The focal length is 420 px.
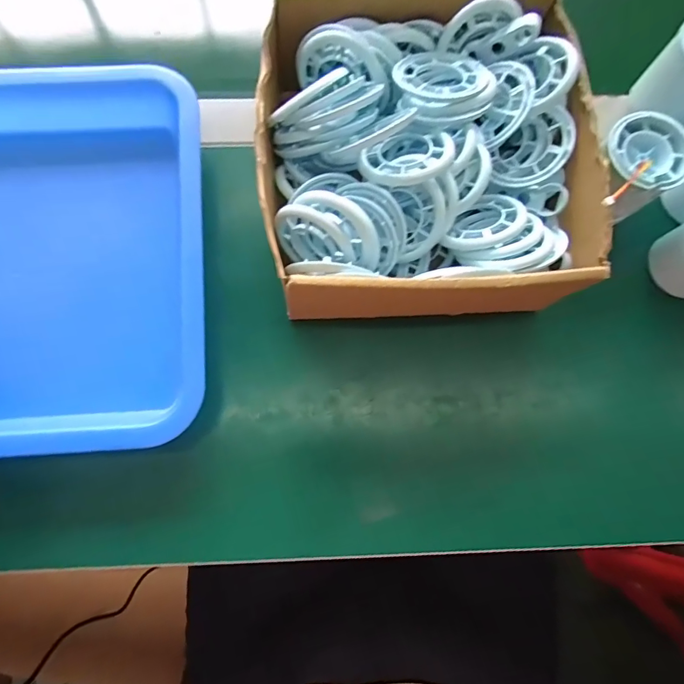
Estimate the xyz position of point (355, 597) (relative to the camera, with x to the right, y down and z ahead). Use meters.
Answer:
(0.012, 0.261, 0.412)

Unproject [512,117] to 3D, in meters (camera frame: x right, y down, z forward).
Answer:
(0.106, -0.140, 0.283)

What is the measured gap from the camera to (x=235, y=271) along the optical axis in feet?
0.940

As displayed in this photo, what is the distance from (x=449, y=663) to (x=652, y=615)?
27.84 inches

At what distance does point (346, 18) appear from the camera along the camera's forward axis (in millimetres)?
282

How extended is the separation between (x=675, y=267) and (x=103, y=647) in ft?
3.501

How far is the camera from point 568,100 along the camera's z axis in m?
0.287

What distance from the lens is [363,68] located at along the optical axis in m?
0.281

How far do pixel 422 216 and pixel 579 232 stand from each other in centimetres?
9.7

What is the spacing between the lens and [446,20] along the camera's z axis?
0.959ft

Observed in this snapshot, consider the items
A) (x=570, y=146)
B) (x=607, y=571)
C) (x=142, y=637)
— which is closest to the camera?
(x=570, y=146)

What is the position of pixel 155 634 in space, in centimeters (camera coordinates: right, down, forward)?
(-38.4, 60.2, 80.0)

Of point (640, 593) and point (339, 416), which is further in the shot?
point (640, 593)

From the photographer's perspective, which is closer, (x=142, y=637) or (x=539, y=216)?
(x=539, y=216)

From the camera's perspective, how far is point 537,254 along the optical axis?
0.876 feet

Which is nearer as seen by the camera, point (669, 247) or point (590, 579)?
point (669, 247)

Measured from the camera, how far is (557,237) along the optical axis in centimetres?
27.8

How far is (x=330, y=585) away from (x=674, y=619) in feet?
2.668

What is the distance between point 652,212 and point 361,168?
24.6 centimetres

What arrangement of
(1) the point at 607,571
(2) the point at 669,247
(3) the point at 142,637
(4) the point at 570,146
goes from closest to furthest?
1. (4) the point at 570,146
2. (2) the point at 669,247
3. (3) the point at 142,637
4. (1) the point at 607,571

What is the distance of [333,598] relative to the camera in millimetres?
401

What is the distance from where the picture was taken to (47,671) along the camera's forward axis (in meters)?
0.753

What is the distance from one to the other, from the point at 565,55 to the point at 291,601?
47.5cm
